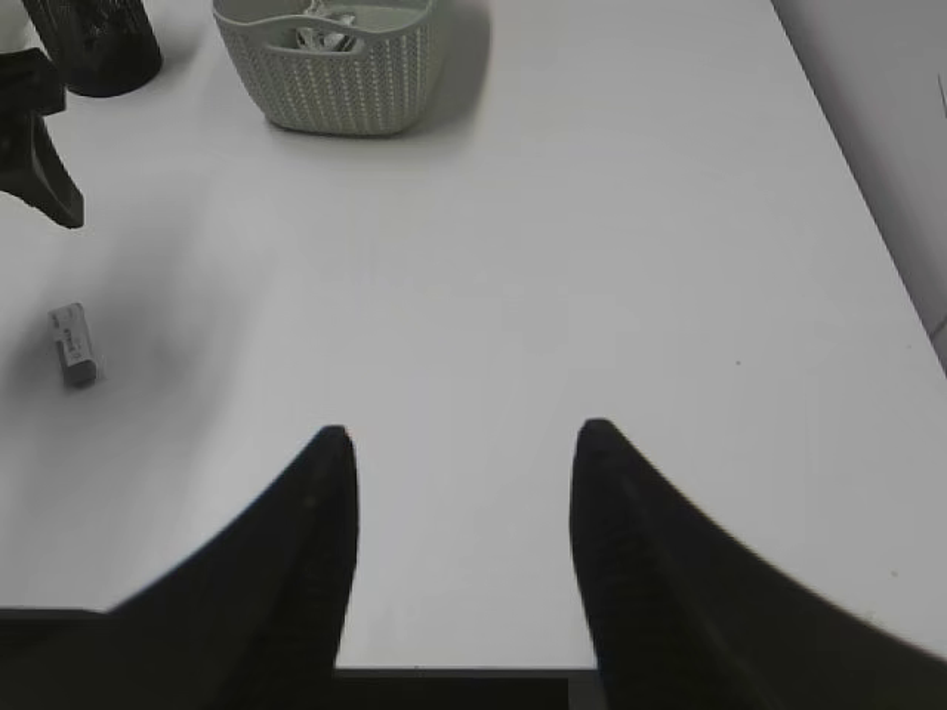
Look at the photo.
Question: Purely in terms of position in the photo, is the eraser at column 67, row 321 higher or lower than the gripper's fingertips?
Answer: higher

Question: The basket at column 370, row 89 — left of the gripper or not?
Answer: yes

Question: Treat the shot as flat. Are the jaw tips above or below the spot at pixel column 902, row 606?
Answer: above

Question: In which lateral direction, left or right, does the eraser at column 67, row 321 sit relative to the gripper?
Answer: left

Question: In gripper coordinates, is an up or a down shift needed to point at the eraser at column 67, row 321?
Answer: down

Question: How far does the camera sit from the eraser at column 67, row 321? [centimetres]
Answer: 41 centimetres

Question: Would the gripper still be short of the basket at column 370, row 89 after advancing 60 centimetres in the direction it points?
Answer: no

